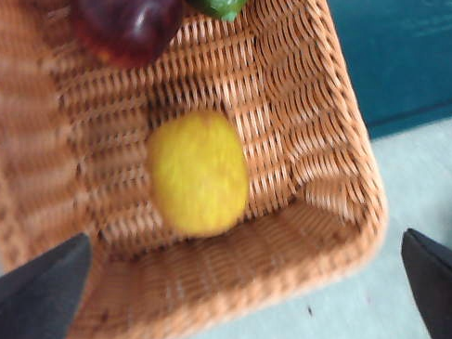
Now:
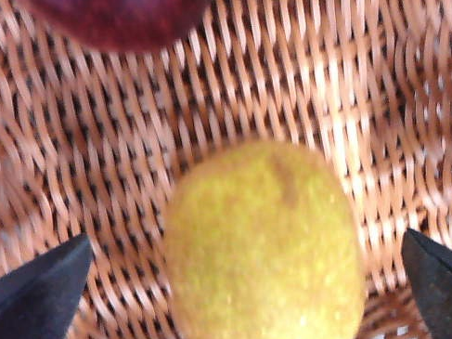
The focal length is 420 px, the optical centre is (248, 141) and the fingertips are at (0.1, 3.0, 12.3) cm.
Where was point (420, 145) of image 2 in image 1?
[281, 124]
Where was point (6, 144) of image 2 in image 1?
[56, 124]
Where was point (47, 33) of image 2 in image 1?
[81, 67]
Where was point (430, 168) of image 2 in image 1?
[287, 135]
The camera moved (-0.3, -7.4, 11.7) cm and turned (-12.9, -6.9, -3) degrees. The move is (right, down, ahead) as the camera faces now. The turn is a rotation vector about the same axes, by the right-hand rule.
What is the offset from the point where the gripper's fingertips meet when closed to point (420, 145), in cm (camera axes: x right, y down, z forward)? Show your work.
In image 1: (281, 124)
Lens distortion: small
With the camera's turn undone = (281, 124) rotated by (12.9, 6.9, 3) degrees = (338, 29)
Parallax in y = 29 - 145 = -116 px
Pixels from centre = 29 - 141 = -112 px
Depth = (focal length * move down - pixels from centre * move ahead) / parallax = (420 * (-7.4) - (-112) * 11.7) / (-116) = (-3108 - (-1310.4)) / (-116) = -1797.6 / (-116) = 15.5 cm
Right of the camera = (x - centre x) * depth / focal length = (420 - 248) * 15.5 / 420 = 6.3 cm
Down from the camera = (y - centre y) * depth / focal length = (145 - 141) * 15.5 / 420 = 0.1 cm
From the fingertips = (right, down, depth) - fingertips = (6.3, 0.1, 15.5) - (0.1, 3.0, 12.3) = (6.2, -2.9, 3.2) cm
Between the fingers? no
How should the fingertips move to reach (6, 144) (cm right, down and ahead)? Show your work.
In image 1: (56, 124)
Lens distortion: small
With the camera's turn undone = (56, 124) rotated by (12.9, 6.9, 3) degrees = (112, 21)
Parallax in y = 21 - 144 = -123 px
Pixels from centre = 21 - 141 = -120 px
Depth = (focal length * move down - pixels from centre * move ahead) / parallax = (420 * (-7.4) - (-120) * 11.7) / (-123) = (-3108 - (-1404)) / (-123) = -1704 / (-123) = 13.9 cm
Right of the camera = (x - centre x) * depth / focal length = (6 - 248) * 13.9 / 420 = -8.0 cm
Down from the camera = (y - centre y) * depth / focal length = (144 - 141) * 13.9 / 420 = 0.1 cm
From the fingertips = (right, down, depth) - fingertips = (-8.0, 0.1, 13.9) - (0.1, 3.0, 12.3) = (-8.1, -2.9, 1.6) cm
Between the fingers? no
